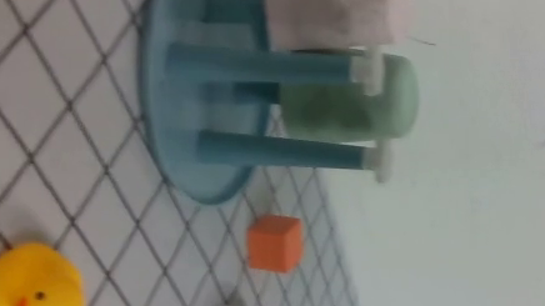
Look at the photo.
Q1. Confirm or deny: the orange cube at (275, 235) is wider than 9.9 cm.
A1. nope

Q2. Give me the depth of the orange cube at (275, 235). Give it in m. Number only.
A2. 0.634

